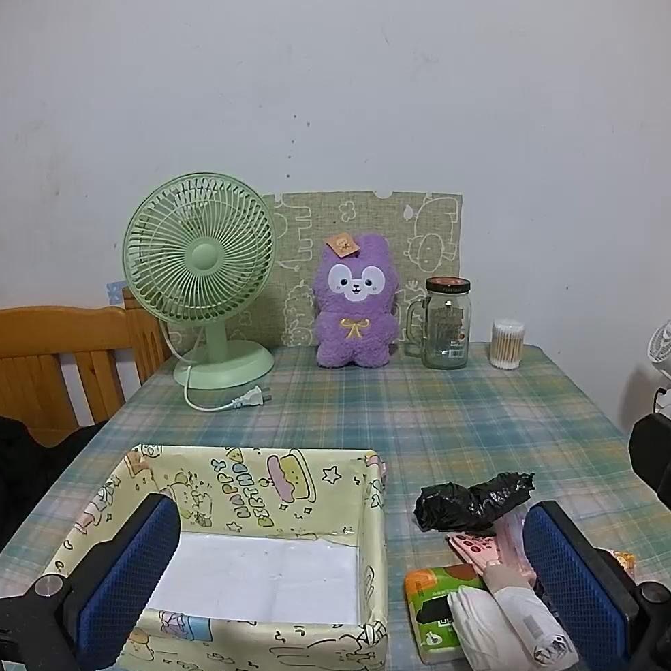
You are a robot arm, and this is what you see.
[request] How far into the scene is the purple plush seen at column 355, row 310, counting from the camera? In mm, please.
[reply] It's 655 millimetres away.
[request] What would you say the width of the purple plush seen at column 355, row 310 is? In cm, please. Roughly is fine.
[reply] Something like 13 centimetres.
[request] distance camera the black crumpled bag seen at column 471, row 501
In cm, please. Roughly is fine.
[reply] I'd estimate 33 centimetres.
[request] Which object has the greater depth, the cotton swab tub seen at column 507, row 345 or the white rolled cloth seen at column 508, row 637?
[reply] That's the cotton swab tub.
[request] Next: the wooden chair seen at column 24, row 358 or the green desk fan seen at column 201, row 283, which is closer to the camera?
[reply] The green desk fan is the nearer one.
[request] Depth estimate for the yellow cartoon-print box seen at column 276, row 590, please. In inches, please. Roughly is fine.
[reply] Depth: 11 inches.
